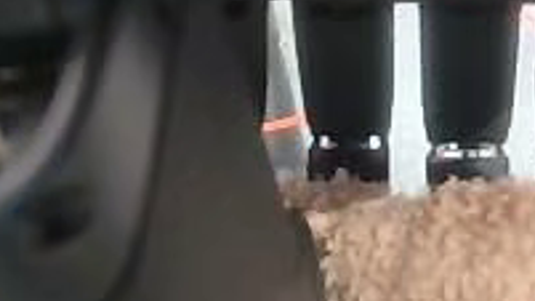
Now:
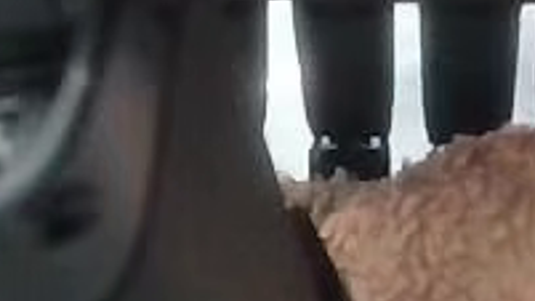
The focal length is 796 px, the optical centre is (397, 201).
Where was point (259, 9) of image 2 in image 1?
on the gripper
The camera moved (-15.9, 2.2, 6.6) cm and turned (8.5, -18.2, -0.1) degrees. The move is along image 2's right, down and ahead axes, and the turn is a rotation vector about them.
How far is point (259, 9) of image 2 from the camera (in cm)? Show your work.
In image 1: it moves with the camera, so can't triangulate
Estimated depth ≈ 6.8 cm
